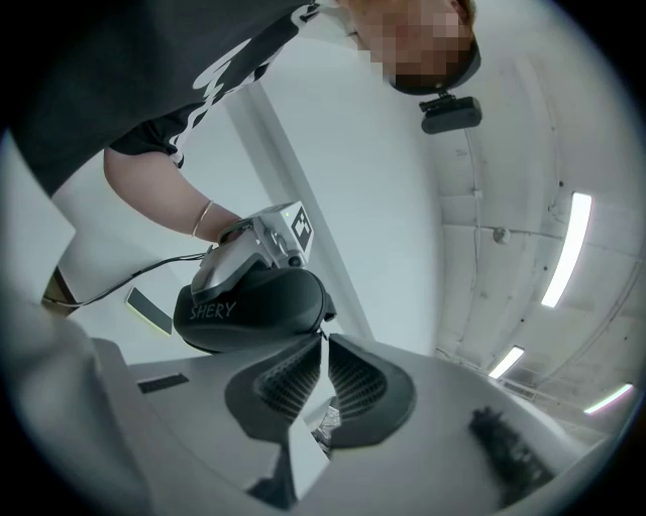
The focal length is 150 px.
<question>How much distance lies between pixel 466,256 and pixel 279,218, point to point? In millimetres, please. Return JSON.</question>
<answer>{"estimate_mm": 2279}</answer>
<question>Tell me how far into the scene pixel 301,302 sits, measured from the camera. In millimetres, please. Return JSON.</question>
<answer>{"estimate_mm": 102}</answer>
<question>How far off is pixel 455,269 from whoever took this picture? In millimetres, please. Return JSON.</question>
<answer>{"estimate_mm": 1731}</answer>
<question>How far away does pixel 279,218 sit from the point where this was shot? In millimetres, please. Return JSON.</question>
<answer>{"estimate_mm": 178}</answer>
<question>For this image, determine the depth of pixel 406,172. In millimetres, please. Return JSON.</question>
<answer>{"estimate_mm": 1072}</answer>
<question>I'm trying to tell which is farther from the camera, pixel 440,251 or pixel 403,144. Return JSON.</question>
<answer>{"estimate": "pixel 440,251"}</answer>
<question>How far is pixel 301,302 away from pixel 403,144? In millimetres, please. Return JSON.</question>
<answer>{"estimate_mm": 1505}</answer>
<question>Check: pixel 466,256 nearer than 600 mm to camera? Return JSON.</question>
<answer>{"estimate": false}</answer>
